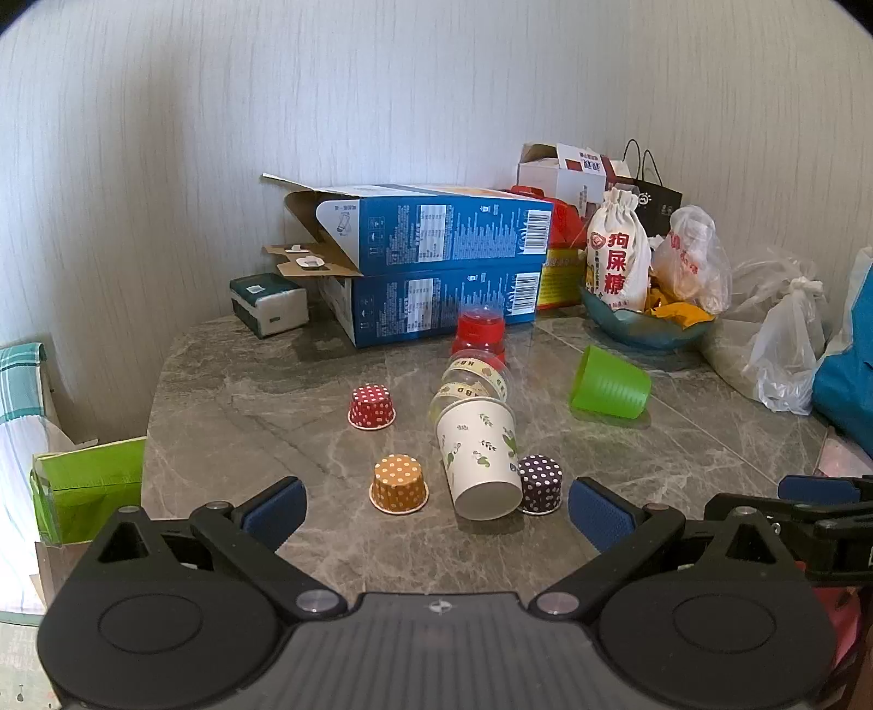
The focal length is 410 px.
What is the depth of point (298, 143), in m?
0.576
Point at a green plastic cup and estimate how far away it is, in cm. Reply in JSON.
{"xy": [607, 385], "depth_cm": 40.6}
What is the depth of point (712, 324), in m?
0.522
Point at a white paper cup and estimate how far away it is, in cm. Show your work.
Location: (474, 430)
Edges: (471, 398), (486, 519)
Size in the image = sqrt((486 - 471)^2 + (519 - 398)^2) = 122 px
Physical size ≈ 9.7 cm
Distance = focal length * physical size / size in the image = 410 * 9.7 / 122 = 32.6 cm
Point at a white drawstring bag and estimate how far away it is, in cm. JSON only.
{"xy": [620, 255], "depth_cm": 53.7}
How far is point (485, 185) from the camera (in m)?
0.794
